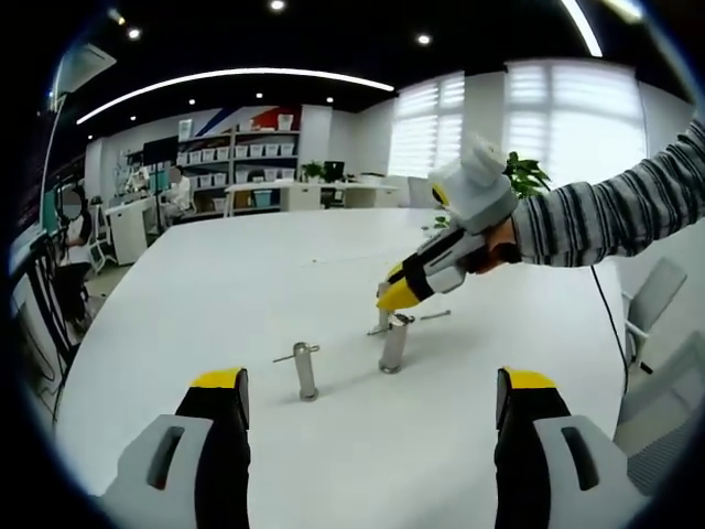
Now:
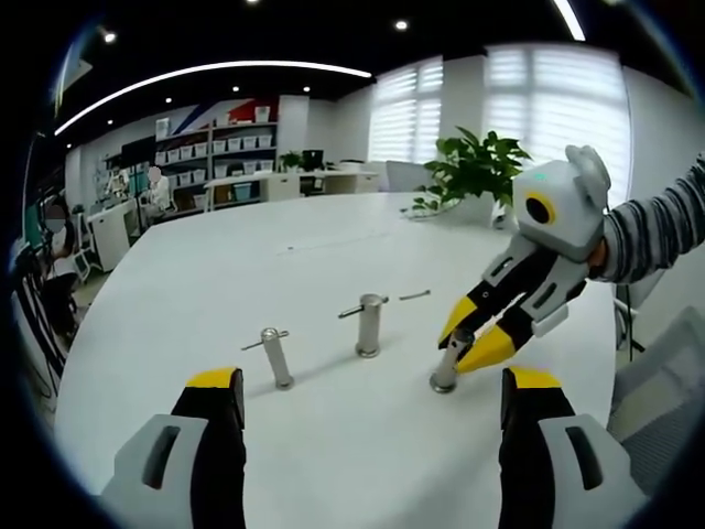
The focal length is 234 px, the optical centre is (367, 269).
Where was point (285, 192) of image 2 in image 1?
[306, 202]
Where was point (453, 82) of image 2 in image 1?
[474, 98]
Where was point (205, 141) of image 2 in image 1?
[227, 145]
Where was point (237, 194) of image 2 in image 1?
[257, 200]
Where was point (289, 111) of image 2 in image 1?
[311, 121]
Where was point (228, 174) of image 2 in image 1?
[249, 180]
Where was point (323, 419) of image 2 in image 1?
[346, 430]
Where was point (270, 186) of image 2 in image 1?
[291, 195]
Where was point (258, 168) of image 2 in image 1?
[279, 175]
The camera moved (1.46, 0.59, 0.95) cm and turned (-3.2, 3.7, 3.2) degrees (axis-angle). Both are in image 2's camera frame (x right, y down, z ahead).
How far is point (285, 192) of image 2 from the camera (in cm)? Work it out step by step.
Same point in image 1: (306, 202)
Lens distortion: too large to triangulate
Depth by eye ≈ 257.9 cm
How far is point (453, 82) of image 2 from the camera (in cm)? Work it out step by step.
Same point in image 1: (474, 98)
Lens distortion: too large to triangulate
Depth by eye ≈ 215.0 cm
